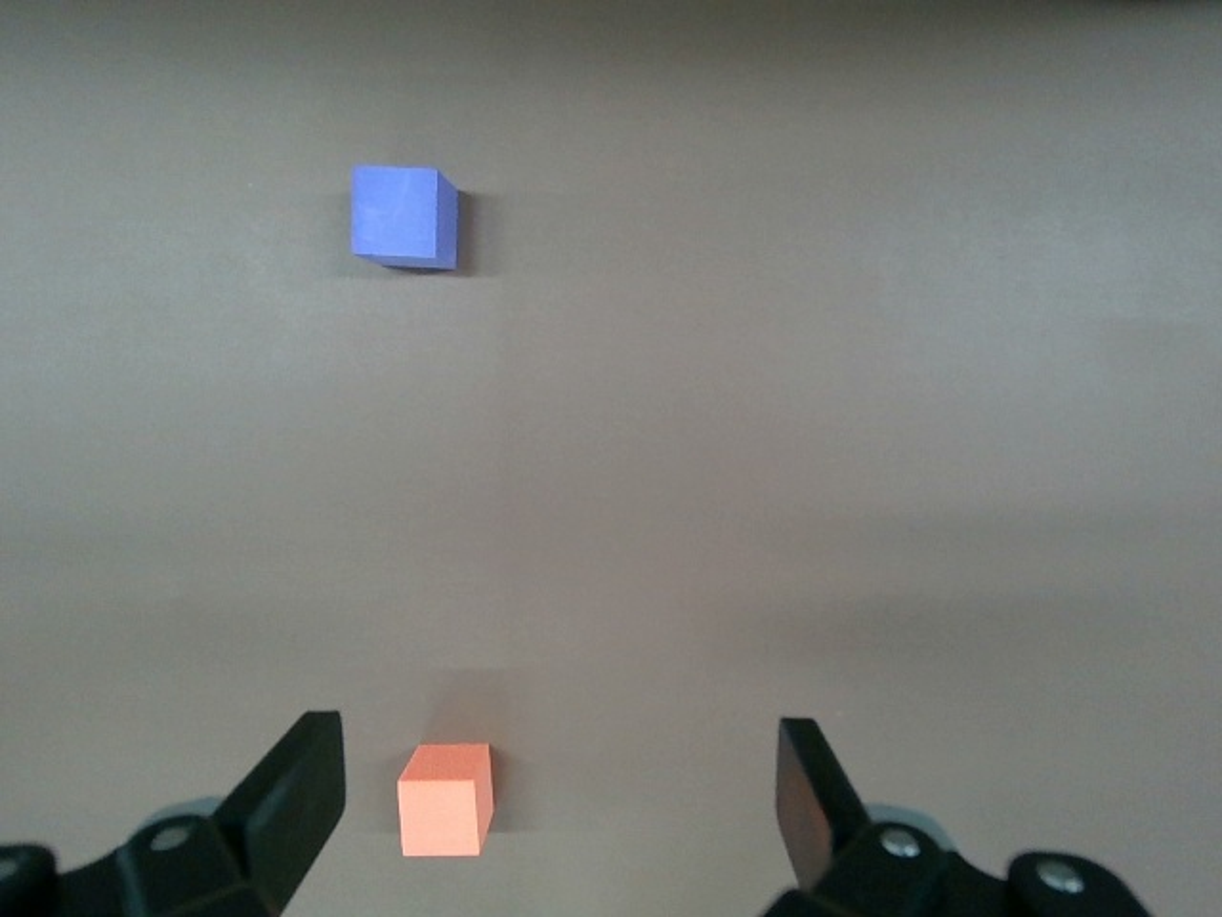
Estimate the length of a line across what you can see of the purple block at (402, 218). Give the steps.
Physical size ≈ 7.8 cm
Edge pixels: (350, 218), (459, 218)
Size in the image = 459 − 350 = 109 px
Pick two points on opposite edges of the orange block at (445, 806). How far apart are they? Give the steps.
Physical size ≈ 8.4 cm
Edge pixels: (445, 744), (445, 856)
Size in the image = 856 − 744 = 112 px
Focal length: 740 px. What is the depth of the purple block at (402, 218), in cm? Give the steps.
Depth = focal length × physical size ÷ size in the image = 740 × 7.8 ÷ 109 = 53.0 cm
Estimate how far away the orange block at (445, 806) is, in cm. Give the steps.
Depth = focal length × physical size ÷ size in the image = 740 × 8.4 ÷ 112 = 55.5 cm
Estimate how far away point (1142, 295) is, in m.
0.56
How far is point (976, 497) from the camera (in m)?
0.59
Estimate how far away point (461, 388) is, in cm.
58.1
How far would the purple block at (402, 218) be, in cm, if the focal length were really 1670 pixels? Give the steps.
Depth = focal length × physical size ÷ size in the image = 1670 × 7.8 ÷ 109 = 119.5 cm
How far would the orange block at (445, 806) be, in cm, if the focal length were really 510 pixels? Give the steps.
Depth = focal length × physical size ÷ size in the image = 510 × 8.4 ÷ 112 = 38.2 cm
